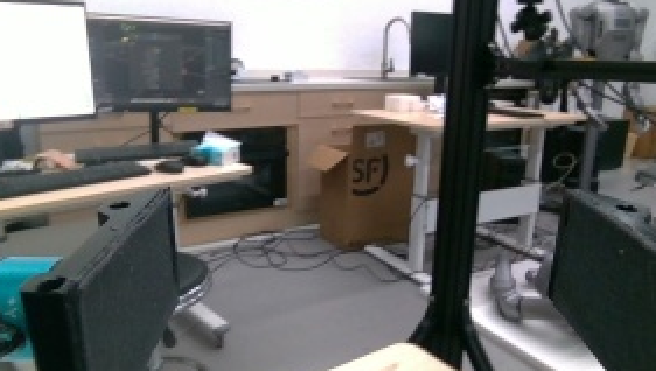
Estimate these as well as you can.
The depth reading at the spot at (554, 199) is 331 cm.
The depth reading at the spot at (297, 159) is 290 cm.
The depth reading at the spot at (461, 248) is 134 cm.
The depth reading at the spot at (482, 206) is 229 cm.
